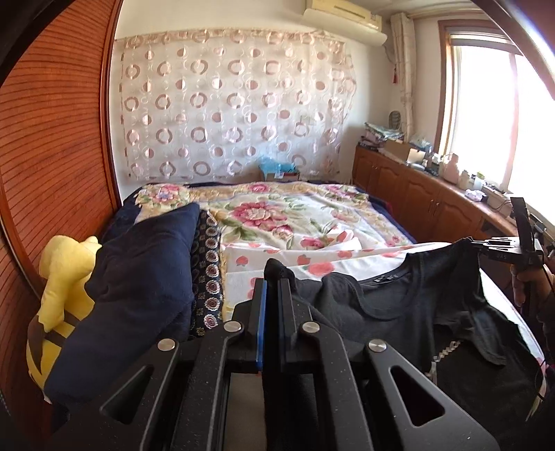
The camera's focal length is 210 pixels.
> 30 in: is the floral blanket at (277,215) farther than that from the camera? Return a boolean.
true
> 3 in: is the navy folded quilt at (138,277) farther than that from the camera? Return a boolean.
true
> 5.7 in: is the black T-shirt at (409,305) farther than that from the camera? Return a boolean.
true
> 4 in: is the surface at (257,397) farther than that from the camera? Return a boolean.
true
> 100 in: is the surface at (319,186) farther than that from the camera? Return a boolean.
false
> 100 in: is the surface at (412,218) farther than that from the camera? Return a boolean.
false
